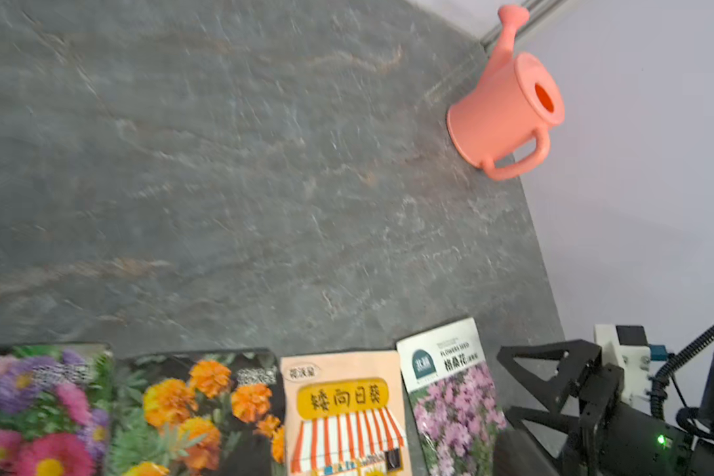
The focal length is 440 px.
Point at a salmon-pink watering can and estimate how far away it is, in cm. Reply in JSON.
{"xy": [510, 109], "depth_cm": 53.2}
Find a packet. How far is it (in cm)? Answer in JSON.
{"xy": [449, 383], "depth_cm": 43.1}
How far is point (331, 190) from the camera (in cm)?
42.6
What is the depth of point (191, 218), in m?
0.328
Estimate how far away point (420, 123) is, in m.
0.562
